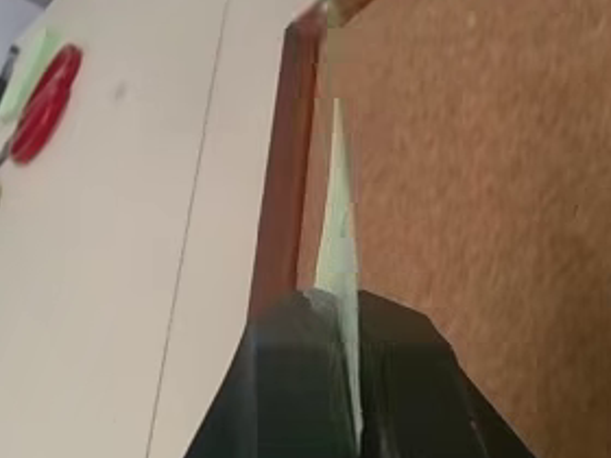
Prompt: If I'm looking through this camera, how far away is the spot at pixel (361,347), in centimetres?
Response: 7.8 centimetres.

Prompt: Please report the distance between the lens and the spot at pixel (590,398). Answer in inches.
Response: 5.7 inches.

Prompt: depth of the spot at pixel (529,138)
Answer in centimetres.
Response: 18.3 centimetres.

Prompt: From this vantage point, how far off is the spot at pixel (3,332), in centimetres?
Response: 47.1 centimetres.

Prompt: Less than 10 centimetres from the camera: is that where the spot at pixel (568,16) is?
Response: Nope.

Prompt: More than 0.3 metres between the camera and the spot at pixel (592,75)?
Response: Nope.

